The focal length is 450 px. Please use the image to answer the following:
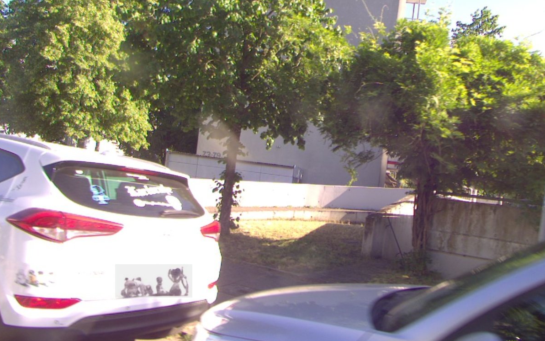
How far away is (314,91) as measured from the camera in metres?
8.39

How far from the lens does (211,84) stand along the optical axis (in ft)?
30.3

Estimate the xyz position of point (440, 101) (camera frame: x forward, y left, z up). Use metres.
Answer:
(6.52, -2.50, 0.99)

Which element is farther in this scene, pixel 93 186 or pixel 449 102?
pixel 449 102

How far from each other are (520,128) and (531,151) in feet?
1.70

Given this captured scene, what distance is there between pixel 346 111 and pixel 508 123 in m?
3.17

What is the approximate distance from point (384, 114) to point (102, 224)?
576 cm

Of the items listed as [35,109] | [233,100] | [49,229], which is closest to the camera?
[49,229]

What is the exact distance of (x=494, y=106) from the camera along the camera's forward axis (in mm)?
6725

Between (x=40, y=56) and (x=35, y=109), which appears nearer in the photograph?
(x=40, y=56)

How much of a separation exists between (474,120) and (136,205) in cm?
571

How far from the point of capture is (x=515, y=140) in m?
7.21

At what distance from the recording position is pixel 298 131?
10418 millimetres

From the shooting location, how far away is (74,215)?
9.95ft

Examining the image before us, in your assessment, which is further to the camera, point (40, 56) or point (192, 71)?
point (40, 56)

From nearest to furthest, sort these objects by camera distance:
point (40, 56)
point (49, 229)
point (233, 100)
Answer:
1. point (49, 229)
2. point (233, 100)
3. point (40, 56)

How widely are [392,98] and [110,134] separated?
1722 cm

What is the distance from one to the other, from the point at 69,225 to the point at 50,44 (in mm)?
15709

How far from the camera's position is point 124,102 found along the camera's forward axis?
790 inches

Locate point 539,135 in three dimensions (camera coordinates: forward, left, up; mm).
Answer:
(7018, -4403, 563)

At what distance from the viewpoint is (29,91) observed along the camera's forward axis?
18.4 meters

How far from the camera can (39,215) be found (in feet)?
10.0

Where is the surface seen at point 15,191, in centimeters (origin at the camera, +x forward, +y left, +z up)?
(324, 170, -14)
